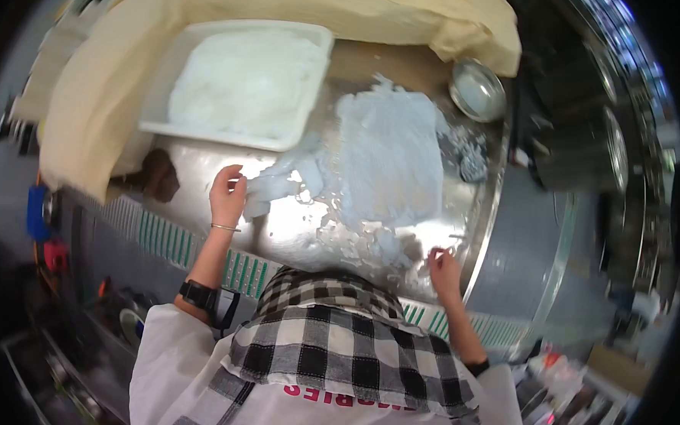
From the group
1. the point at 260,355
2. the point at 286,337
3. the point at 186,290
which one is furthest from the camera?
the point at 186,290

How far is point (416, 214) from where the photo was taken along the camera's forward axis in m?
0.511

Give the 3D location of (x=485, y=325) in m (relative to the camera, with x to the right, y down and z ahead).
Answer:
(1.062, 0.812, 1.329)

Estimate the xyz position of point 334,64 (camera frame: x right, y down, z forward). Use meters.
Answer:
(-0.012, -0.375, 0.510)

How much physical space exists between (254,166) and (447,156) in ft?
1.462

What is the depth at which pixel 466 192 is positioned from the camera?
20.57 inches

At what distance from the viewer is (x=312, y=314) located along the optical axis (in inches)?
8.71

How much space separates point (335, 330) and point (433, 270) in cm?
28.4

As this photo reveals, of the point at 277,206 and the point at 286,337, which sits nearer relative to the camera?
the point at 286,337

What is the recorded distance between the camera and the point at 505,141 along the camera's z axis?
475 mm

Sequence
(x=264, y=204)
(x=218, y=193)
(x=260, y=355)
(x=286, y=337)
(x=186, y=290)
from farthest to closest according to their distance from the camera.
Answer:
(x=264, y=204) > (x=218, y=193) > (x=186, y=290) > (x=286, y=337) > (x=260, y=355)

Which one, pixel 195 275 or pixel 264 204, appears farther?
pixel 264 204

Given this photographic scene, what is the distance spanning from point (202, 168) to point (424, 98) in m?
0.552

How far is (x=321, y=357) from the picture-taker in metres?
0.172

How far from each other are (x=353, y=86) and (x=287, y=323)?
0.532 m

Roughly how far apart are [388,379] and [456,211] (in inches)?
18.17

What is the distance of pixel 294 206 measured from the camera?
1.632 ft

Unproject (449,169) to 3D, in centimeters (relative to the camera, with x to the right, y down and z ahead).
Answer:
(26.6, -10.5, 51.9)

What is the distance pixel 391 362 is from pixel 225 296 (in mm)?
251

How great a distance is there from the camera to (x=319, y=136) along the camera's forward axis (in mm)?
494

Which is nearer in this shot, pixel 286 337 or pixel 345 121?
pixel 286 337

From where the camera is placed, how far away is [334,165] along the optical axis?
19.70 inches

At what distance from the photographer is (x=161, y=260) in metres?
1.108
